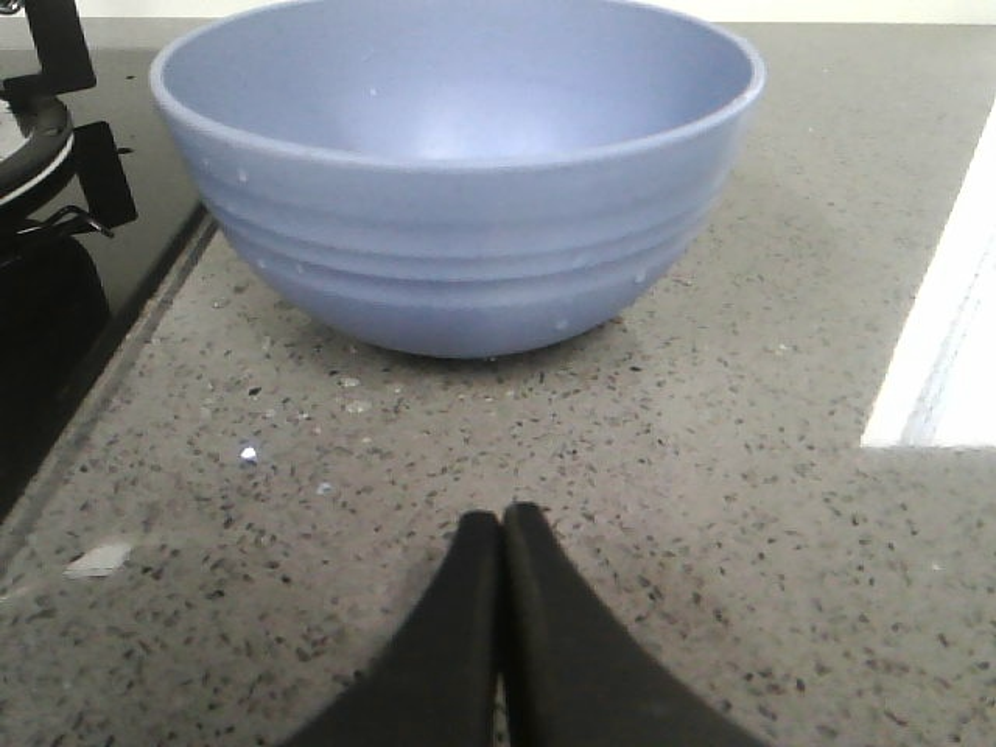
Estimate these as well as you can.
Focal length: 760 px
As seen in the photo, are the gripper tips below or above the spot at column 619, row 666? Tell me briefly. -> The gripper tips appear above the spot at column 619, row 666 in the photo.
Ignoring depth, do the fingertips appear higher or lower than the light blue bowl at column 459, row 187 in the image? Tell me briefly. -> The fingertips are lower in the image.
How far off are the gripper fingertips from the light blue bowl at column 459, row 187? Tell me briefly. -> 67 mm from the fingertips.
